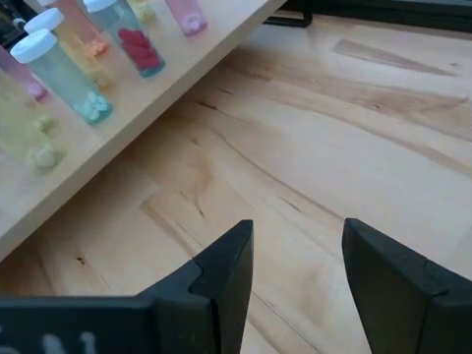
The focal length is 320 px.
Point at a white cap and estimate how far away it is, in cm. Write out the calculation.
Location: (39, 42)
Edges: (15, 58), (51, 34)
Size in the image = sqrt((51 - 15)^2 + (58 - 34)^2) = 43 px
Real size: about 2.6 cm
Depth = focal length * real size / size in the image = 320 * 2.6 / 43 = 19.3 cm
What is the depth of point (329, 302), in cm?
15.2
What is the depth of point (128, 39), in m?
0.235
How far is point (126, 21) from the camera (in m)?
0.226
